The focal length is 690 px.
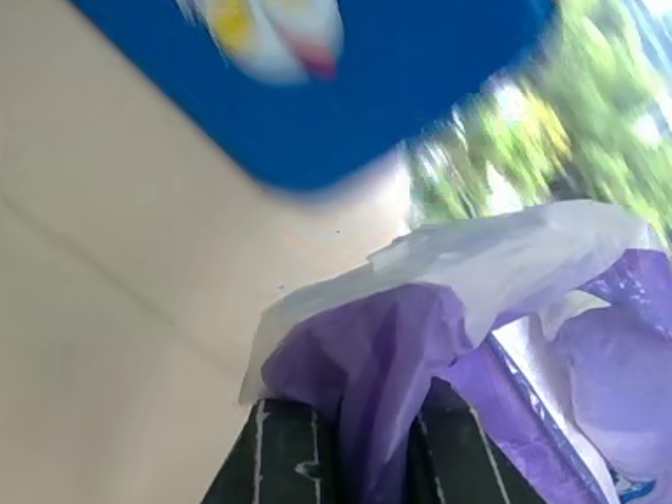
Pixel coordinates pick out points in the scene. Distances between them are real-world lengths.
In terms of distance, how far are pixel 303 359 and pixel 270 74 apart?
12.15 inches

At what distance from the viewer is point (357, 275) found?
0.285ft

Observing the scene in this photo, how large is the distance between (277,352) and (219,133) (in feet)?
1.096

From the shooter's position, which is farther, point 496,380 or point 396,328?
point 496,380

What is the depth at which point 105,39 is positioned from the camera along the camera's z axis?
0.376m

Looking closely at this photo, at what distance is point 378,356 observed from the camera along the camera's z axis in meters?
0.071

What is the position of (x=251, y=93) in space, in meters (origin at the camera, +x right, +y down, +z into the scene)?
(-0.046, -0.084, 0.374)

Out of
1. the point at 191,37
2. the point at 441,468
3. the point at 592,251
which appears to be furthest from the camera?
the point at 191,37

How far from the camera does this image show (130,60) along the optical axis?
1.240ft

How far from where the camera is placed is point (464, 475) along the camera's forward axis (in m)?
0.065

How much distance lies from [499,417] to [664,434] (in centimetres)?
4.6

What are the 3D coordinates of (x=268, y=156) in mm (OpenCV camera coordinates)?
(-39, -54, 397)

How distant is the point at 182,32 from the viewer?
358mm

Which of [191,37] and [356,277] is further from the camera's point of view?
[191,37]

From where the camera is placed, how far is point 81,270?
0.284m

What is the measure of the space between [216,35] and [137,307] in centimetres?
14.8

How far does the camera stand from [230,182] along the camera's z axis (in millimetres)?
408
